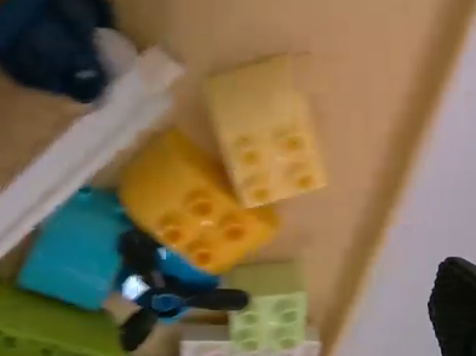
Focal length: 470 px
the orange-yellow curved block at (194, 201) size along longest axis (cm): 6.1
the pale yellow block at (268, 130) width, estimated (cm): 3.4
camera range to the white bar (cm): 14.5
width of the orange-yellow curved block at (194, 201) (cm): 3.5
real length of the pale yellow block at (268, 130) (cm): 5.1
